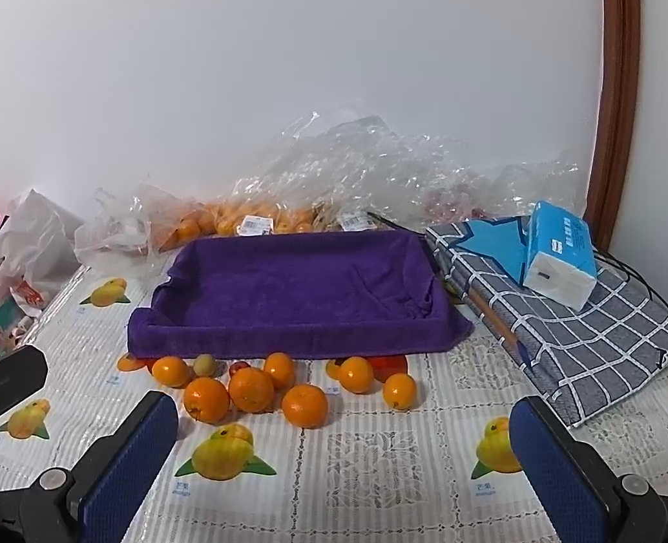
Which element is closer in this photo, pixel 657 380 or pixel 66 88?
pixel 657 380

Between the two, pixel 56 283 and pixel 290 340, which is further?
pixel 56 283

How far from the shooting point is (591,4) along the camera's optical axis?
0.487 m

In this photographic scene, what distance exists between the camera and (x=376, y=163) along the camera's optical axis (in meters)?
0.643

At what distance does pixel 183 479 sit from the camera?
28.4cm

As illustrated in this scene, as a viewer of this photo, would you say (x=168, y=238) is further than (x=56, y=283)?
No

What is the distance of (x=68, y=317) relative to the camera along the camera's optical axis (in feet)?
1.567

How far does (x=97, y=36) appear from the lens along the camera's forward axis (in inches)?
21.55

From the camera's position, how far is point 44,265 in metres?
0.620

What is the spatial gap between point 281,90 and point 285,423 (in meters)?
0.524

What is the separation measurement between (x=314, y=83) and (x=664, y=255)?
2.202 ft

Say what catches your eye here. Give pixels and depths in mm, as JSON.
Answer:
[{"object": "folded checked cloth", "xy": [581, 334], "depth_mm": 388}, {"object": "blue tissue pack", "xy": [559, 254], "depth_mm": 416}, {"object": "purple towel-lined tray", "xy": [296, 289], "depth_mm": 510}]

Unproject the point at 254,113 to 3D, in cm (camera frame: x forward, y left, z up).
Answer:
(63.8, 13.8, 27.2)

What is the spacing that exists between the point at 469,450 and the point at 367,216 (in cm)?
39.6

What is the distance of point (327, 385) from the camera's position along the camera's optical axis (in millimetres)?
378

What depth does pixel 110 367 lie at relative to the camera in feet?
1.311

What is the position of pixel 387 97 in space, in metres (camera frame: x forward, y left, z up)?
(0.619, -0.088, 0.293)

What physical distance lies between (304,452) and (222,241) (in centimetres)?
35.0
